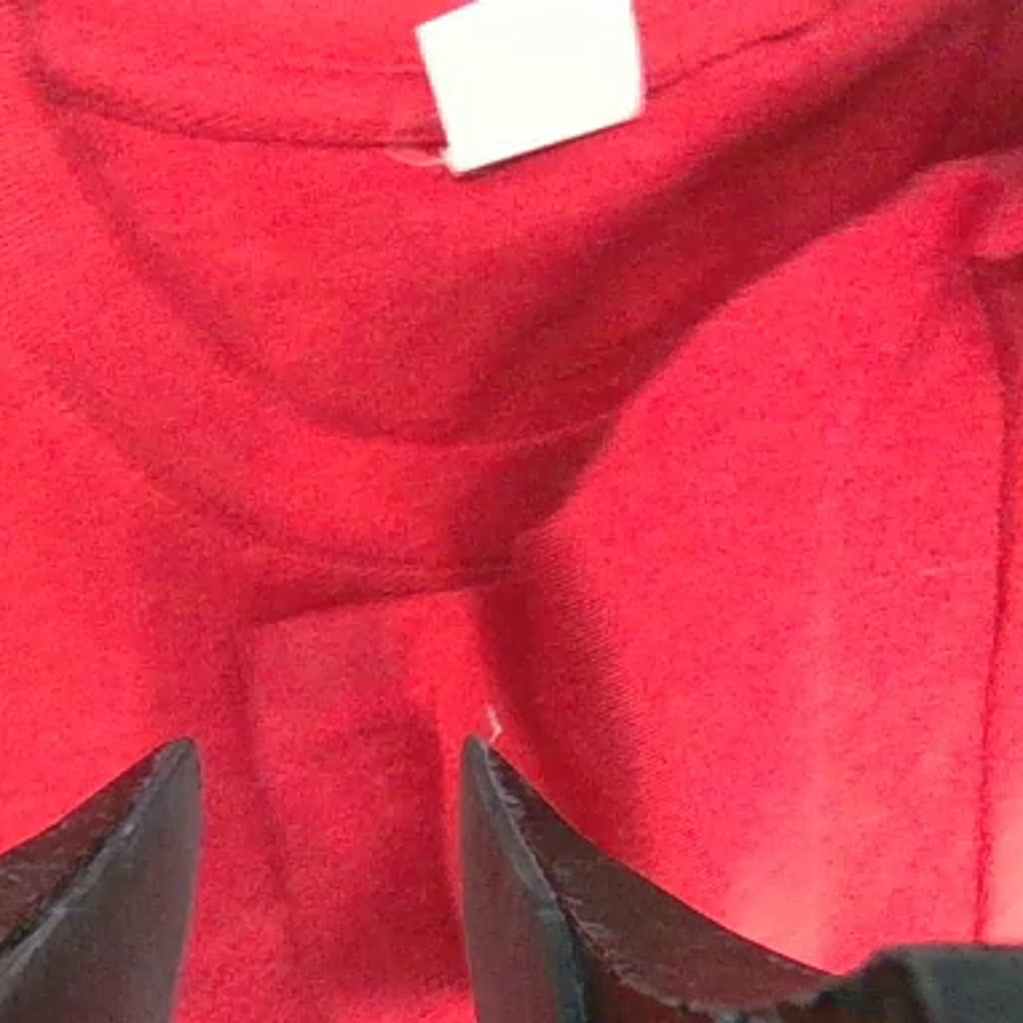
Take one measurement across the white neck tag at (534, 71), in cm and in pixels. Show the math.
Real size ≈ 2.9 cm
Opposite edges: (436, 94), (639, 47)
Size in pixels = √((639 − 436)² + (94 − 47)²) = 208 px
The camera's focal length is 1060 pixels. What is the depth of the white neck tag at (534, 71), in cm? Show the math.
Distance = focal length × real size / size in pixels = 1060 × 2.9 / 208 = 14.8 cm
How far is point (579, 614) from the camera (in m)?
0.161
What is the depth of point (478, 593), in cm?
16.5
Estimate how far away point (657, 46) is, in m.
0.145
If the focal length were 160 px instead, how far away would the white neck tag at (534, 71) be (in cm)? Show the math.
Distance = focal length × real size / size in pixels = 160 × 2.9 / 208 = 2.2 cm
